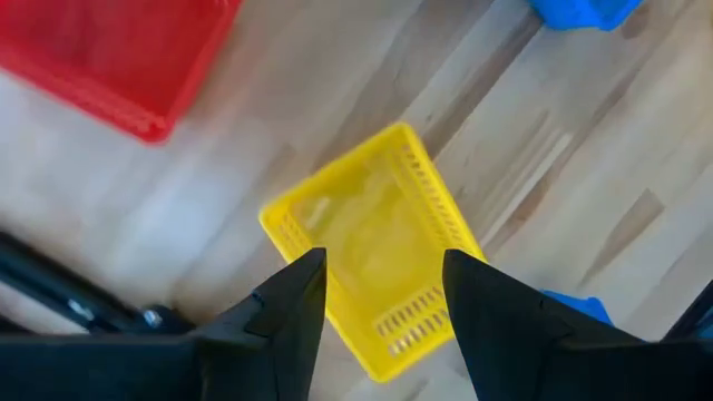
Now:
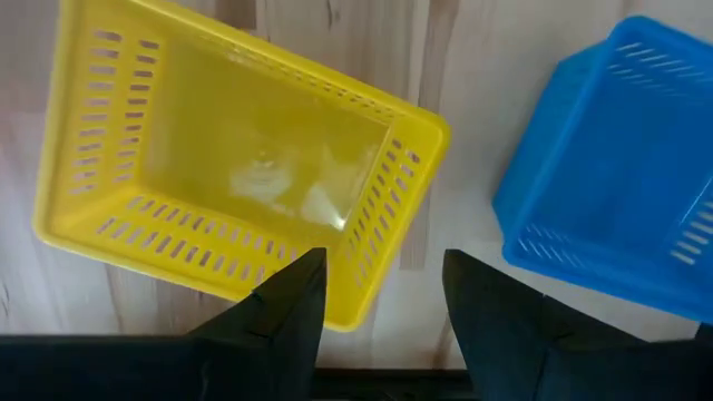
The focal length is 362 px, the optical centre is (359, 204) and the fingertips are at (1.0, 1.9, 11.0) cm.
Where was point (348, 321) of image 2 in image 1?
[383, 373]
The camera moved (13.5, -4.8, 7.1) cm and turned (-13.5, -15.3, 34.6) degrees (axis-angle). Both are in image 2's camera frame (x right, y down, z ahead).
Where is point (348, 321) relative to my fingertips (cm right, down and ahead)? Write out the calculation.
Match in image 1: (383, 373)
Lens distortion: small
Without the rotation = (383, 373) rotated by (13.5, 15.3, -34.6) degrees = (544, 220)
Shift in x = 544 - 348 = 196 px
Pixels from centre = 544 - 359 = 185 px
Depth = (focal length * move right - pixels from centre * move ahead) / shift = (362 * 13.5 - 185 * 7.1) / 196 = (4887 - 1313.5) / 196 = 3573.5 / 196 = 18.2 cm
Right of the camera = (x - centre x) * depth / focal length = (348 - 359) * 18.2 / 362 = -0.6 cm
Down from the camera = (y - centre y) * depth / focal length = (321 - 204) * 18.2 / 362 = 5.9 cm
From the fingertips = (right, down, depth) - fingertips = (-0.6, 5.9, 18.2) - (1.0, 1.9, 11.0) = (-1.6, 4.0, 7.2) cm
Between the fingers? no
